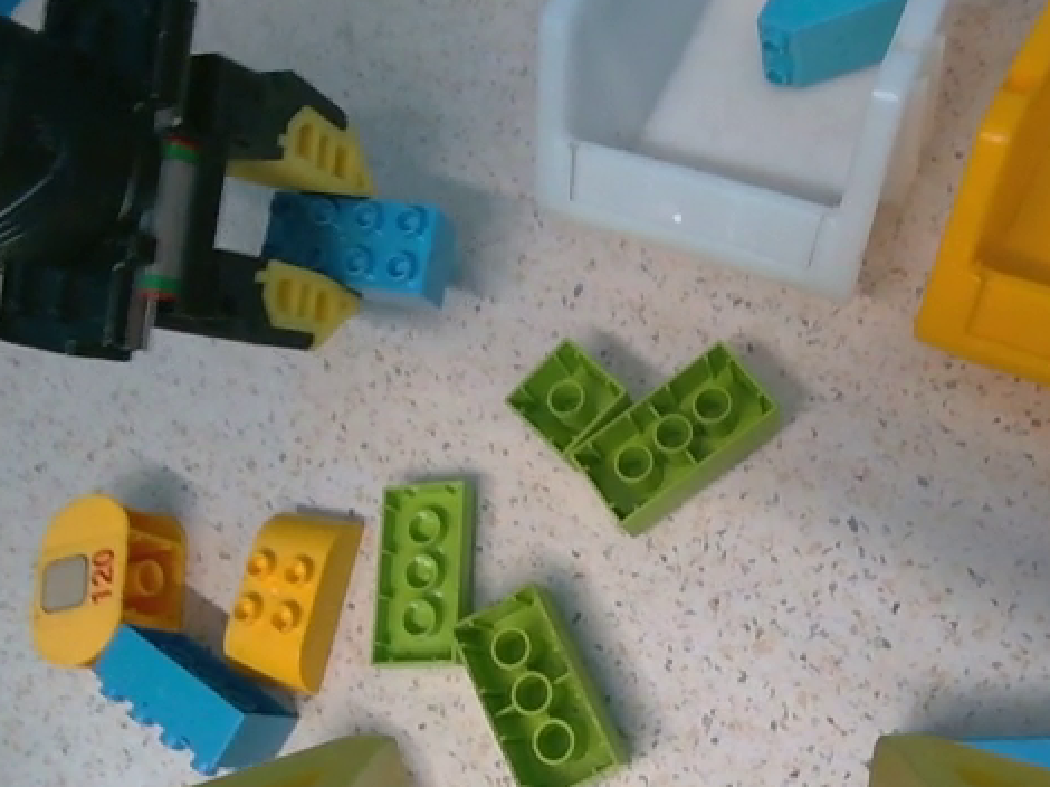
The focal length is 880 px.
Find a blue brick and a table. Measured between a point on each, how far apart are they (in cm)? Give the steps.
Blue brick: at (376, 244), depth ≈ 29.9 cm
Table: at (977, 557), depth ≈ 27.3 cm
Difference across the image ≈ 22.1 cm
Depth difference = 29.9 - 27.3 = 2.6 cm
Distance = √(difference across the image² + depth difference²) = √(22.1² + 2.6²) = 22.3 cm
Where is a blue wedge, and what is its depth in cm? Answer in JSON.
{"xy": [832, 10], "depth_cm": 30.8}
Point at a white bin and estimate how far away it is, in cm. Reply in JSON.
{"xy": [709, 211], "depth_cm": 28.8}
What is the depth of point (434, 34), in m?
0.40
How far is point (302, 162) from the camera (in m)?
0.27
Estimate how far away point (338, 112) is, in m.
0.28
